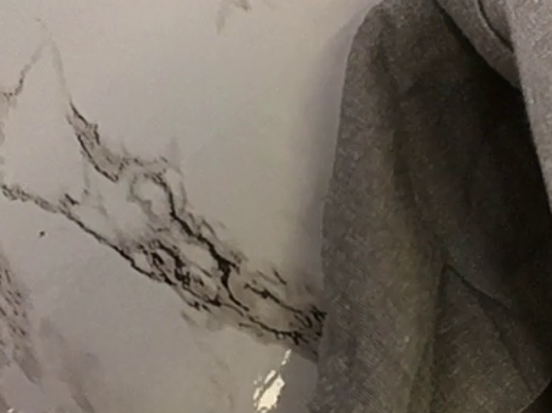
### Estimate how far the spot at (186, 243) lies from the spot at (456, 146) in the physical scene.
Roughly 6.7 centimeters

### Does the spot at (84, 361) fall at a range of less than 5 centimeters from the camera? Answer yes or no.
No

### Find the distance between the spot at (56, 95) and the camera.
Roughly 10.6 centimeters

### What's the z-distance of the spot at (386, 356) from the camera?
Roughly 9.7 centimeters

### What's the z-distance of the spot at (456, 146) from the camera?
Roughly 11.2 centimeters

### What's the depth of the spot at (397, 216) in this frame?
Roughly 10.4 centimeters

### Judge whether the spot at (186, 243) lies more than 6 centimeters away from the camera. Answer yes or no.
Yes

